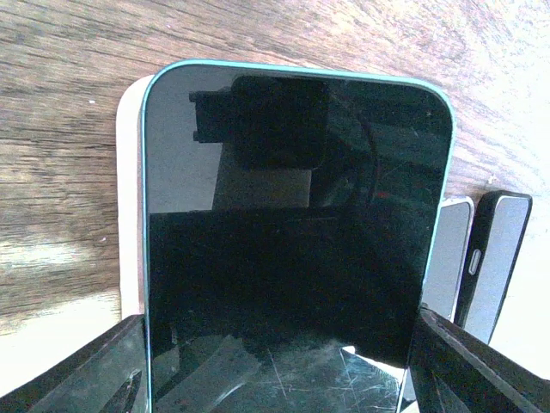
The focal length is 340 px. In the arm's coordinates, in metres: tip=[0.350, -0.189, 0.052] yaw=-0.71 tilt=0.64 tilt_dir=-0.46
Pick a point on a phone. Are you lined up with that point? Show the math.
Phone: at (292, 224)
Spot straight below the gripper: (280, 332)
Error right in the picture ≈ 0.003 m
Error up in the picture ≈ 0.032 m
Picture right, in the arm's axes = (cos(yaw), sin(yaw)) = (cos(-0.71), sin(-0.71)) = (0.758, -0.652)
Picture up, in the arm's axes = (-sin(yaw), cos(yaw)) = (0.652, 0.758)
Move = error right * picture right + error up * picture up = 0.003 * (0.758, -0.652) + 0.032 * (0.652, 0.758) = (0.023, 0.022) m
Target = tip + move = (0.350, -0.189) + (0.023, 0.022) = (0.373, -0.167) m
Distance to move = sqrt(0.023^2 + 0.022^2) = 0.032 m
Lined up (within 0.02 m)? 0.032 >= 0.02, so no
